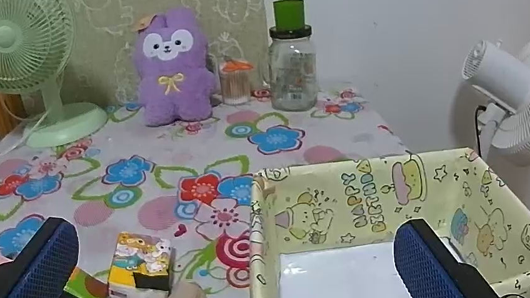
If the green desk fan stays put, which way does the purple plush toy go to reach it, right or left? left
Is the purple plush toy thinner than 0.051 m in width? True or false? False
